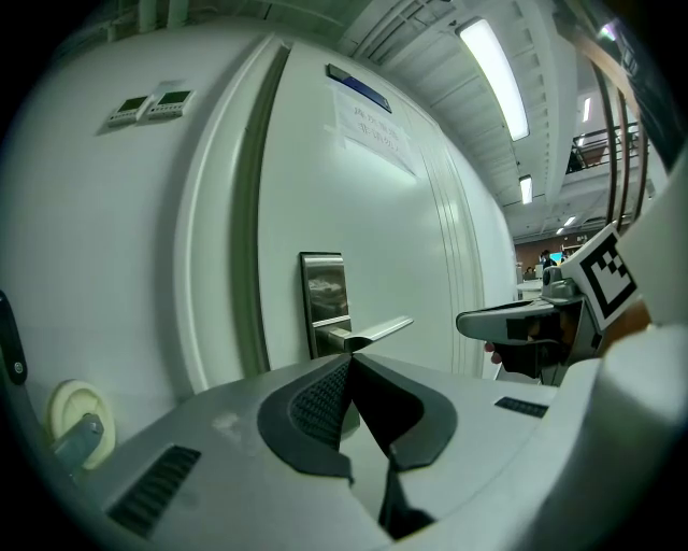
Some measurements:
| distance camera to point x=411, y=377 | 73 mm. |
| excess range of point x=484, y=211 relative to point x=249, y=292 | 826 mm. |
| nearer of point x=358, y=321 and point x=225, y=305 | Point x=225, y=305. |
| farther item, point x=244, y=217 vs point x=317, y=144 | Point x=317, y=144. |
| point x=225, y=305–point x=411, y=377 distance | 216 mm. |
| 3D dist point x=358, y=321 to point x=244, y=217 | 238 mm. |
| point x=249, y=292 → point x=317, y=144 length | 293 mm. |
